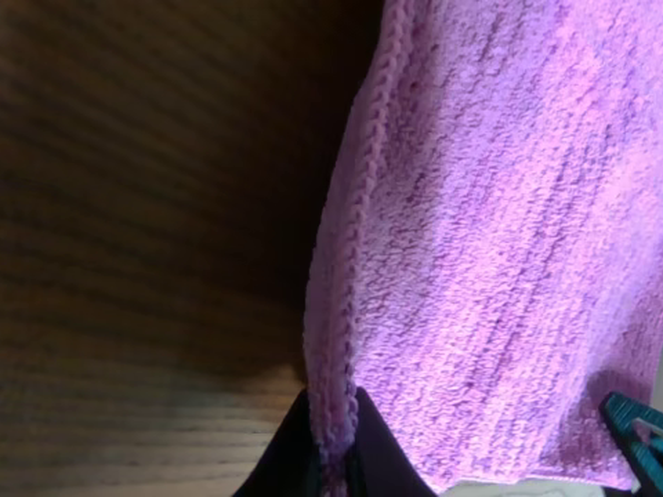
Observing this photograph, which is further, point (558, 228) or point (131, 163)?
point (558, 228)

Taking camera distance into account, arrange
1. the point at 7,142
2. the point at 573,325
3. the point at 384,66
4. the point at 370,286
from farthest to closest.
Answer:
the point at 573,325 → the point at 370,286 → the point at 384,66 → the point at 7,142

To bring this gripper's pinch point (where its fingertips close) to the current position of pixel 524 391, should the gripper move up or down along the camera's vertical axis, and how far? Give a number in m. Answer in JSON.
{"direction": "down", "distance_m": 0.022}

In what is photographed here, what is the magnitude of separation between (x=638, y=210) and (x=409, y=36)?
0.545 feet

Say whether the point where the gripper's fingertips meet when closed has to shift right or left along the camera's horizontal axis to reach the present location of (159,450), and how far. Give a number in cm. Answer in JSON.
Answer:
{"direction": "left", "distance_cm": 3.4}

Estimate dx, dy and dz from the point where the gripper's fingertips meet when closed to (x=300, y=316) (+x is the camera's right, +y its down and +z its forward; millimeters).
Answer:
(-5, -18, 12)

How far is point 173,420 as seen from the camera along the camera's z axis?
93mm

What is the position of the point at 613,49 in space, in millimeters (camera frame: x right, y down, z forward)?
(93, -66, 148)

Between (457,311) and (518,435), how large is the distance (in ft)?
0.27

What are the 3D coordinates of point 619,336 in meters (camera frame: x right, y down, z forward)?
(0.148, 0.045, 0.231)

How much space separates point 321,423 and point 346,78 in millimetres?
68

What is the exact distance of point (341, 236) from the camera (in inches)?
3.41

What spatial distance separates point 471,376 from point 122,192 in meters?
0.12

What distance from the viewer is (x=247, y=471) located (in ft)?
0.36

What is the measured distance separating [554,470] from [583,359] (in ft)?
0.18

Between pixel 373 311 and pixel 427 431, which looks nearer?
pixel 373 311

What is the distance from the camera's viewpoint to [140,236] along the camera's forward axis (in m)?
0.08

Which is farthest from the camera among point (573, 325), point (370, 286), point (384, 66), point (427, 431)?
point (573, 325)

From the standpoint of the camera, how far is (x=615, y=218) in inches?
7.38

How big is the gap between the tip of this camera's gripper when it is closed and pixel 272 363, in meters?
0.02

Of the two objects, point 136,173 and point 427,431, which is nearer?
point 136,173

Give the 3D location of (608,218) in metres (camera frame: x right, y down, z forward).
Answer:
(0.111, -0.012, 0.180)

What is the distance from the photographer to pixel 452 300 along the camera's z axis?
0.437 feet

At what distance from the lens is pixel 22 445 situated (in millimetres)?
75

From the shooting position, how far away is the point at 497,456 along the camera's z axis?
176 mm

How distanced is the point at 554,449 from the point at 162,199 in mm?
214

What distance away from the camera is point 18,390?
7.2 centimetres
